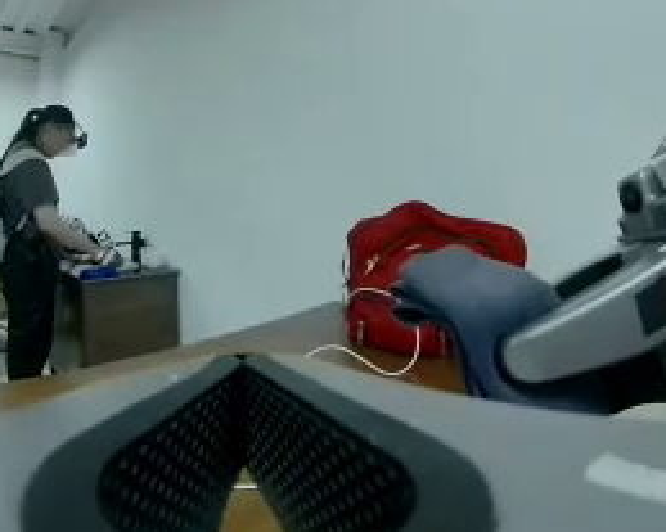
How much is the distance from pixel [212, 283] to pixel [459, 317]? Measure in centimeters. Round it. 158 centimetres.
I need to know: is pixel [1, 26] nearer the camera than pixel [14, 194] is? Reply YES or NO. NO.
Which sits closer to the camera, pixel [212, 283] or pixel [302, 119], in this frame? Pixel [302, 119].
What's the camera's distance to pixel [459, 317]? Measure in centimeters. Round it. 19 centimetres.
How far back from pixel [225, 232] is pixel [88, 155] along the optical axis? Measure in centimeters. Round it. 83 centimetres.
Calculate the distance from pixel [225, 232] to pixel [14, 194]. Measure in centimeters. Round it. 96 centimetres.
